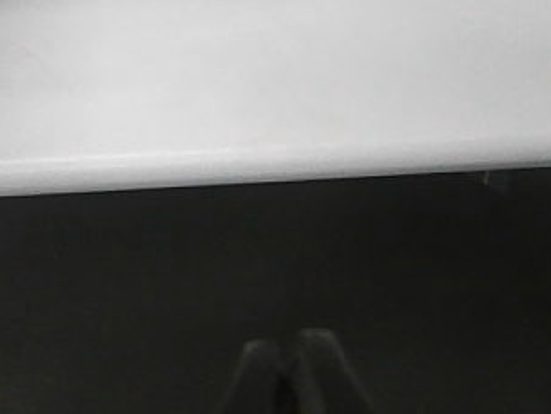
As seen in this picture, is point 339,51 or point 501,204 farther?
point 501,204

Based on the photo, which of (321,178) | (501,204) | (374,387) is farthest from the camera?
(501,204)

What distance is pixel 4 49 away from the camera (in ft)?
1.39

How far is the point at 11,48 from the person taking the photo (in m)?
0.42

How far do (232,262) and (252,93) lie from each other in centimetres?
75.1

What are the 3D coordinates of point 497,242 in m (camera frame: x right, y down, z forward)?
(0.288, 0.045, 1.160)

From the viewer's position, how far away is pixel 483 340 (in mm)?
1111

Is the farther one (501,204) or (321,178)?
(501,204)

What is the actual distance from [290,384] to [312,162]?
1.004 ft

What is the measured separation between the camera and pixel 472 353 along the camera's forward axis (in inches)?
43.49

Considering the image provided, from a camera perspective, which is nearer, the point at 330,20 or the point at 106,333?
the point at 330,20

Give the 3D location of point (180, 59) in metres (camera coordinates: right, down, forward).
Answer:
(-0.045, -0.070, 0.420)

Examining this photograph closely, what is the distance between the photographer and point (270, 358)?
10.7cm

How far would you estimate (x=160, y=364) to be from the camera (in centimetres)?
110.2

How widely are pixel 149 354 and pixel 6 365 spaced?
174 mm

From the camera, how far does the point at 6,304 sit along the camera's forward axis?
3.719 feet

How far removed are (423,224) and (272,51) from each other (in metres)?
0.78

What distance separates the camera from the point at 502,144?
40.2 centimetres

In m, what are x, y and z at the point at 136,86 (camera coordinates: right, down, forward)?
(-0.065, -0.056, 0.414)

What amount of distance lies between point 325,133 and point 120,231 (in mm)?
797

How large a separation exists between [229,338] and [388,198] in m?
0.28

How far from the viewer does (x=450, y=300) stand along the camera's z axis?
3.707 ft

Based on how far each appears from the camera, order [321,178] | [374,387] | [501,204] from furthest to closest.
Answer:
[501,204], [374,387], [321,178]
